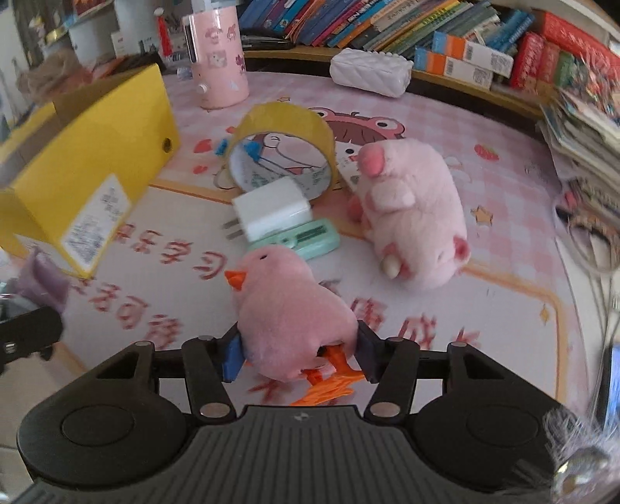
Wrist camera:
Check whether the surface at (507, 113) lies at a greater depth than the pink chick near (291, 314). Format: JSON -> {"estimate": true}
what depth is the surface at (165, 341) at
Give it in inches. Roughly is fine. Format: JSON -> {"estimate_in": 7}
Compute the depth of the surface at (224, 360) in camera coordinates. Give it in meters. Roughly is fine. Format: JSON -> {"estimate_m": 0.10}
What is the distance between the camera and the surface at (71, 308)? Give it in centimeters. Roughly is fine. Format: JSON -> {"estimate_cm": 20}
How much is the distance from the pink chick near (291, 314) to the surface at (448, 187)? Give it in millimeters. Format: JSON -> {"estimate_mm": 137}
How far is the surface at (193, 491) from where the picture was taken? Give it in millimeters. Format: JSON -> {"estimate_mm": 33}
